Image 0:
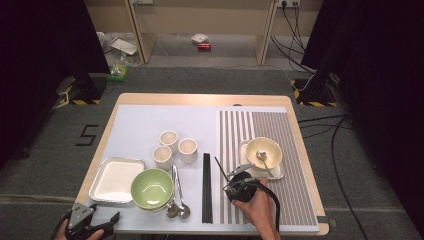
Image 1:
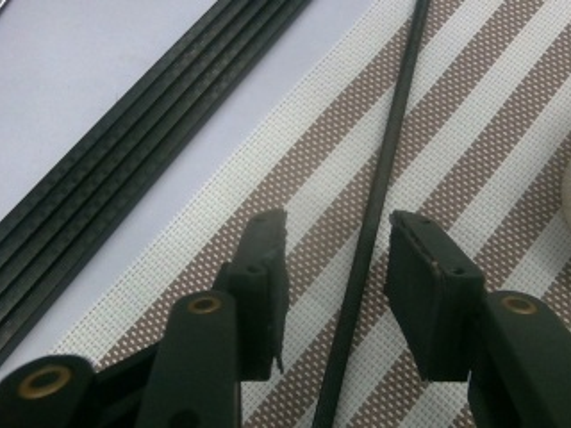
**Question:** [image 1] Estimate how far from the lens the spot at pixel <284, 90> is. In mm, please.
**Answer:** 137 millimetres

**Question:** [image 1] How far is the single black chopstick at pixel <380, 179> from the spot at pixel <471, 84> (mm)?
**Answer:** 48 millimetres

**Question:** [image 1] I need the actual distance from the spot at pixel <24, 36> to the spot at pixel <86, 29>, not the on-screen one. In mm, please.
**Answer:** 24 millimetres

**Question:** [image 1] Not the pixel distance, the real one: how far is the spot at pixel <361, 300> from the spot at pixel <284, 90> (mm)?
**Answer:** 76 millimetres

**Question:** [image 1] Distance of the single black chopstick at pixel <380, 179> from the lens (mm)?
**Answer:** 125 millimetres

